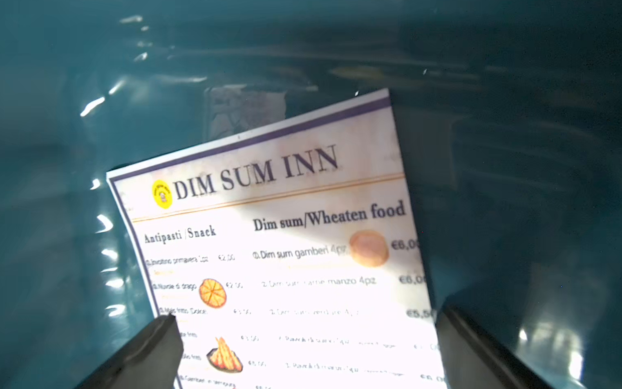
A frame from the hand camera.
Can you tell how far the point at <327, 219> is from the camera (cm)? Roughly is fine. roughly 10 centimetres
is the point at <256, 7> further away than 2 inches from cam yes
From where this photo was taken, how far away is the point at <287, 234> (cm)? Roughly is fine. roughly 11 centimetres
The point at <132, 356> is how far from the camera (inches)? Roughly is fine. roughly 3 inches
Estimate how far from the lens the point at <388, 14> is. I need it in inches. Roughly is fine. roughly 3 inches
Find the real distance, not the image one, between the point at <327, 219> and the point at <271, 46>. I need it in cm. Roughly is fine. roughly 6 centimetres
